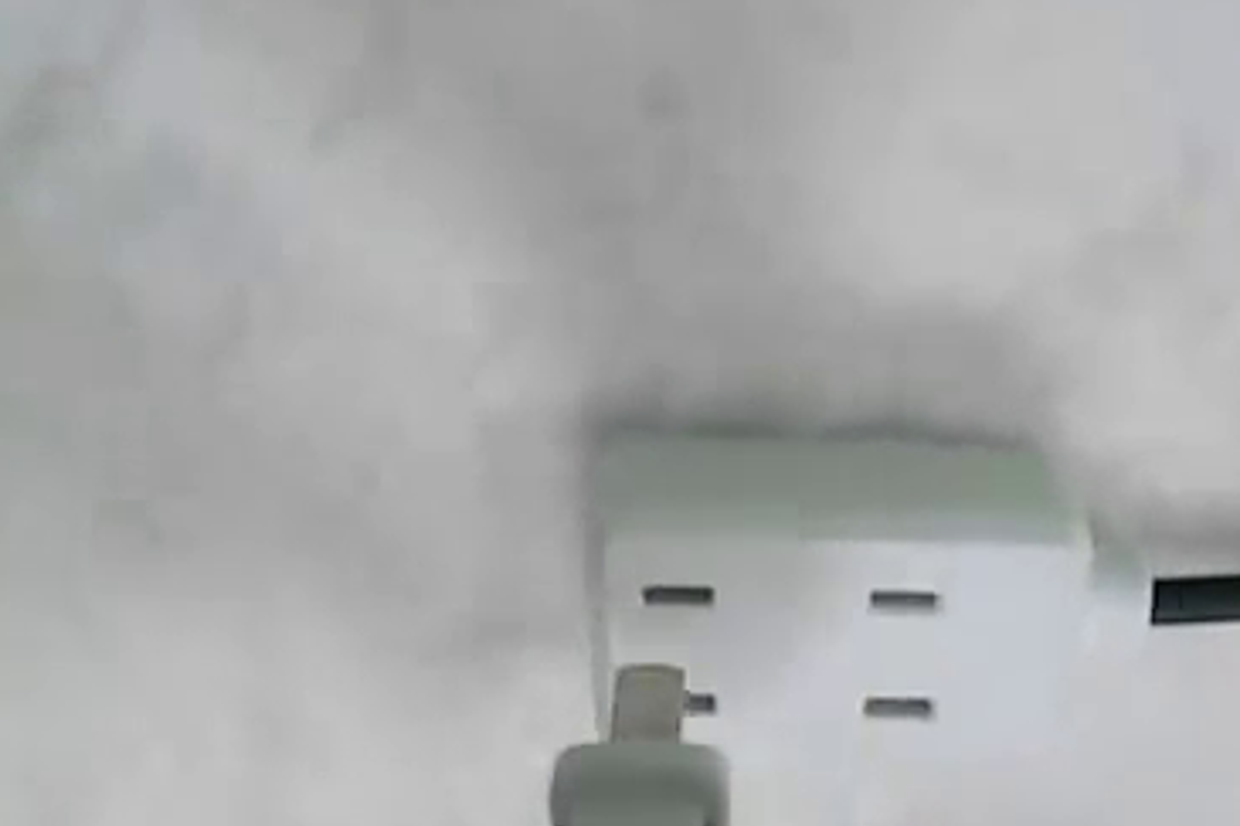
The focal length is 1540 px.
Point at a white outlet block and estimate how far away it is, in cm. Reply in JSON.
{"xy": [861, 599], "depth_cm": 15.5}
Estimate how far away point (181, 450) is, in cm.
16.9
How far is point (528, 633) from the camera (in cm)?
17.6
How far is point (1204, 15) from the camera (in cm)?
13.4
